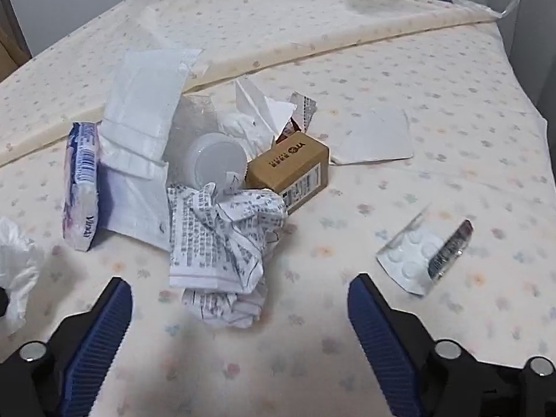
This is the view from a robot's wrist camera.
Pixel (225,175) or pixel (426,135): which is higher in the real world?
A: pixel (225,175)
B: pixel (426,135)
A: pixel (225,175)
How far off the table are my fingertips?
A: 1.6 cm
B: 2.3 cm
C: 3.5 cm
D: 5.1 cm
D: 5.1 cm
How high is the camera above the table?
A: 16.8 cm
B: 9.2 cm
A: 16.8 cm
